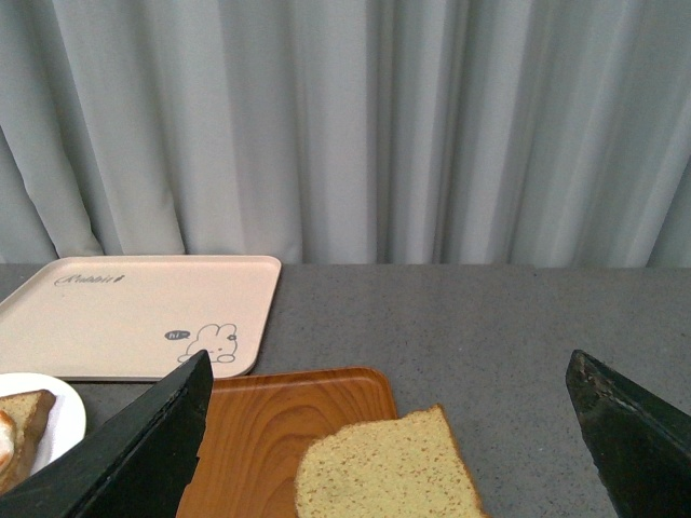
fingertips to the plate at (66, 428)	16.7 inches
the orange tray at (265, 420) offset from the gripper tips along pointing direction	8.6 inches
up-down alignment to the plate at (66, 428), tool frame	down by 10.4 inches
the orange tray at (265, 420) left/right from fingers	left by 3.6 inches
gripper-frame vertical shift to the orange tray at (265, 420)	down by 11.2 inches
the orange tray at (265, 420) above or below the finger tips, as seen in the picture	below
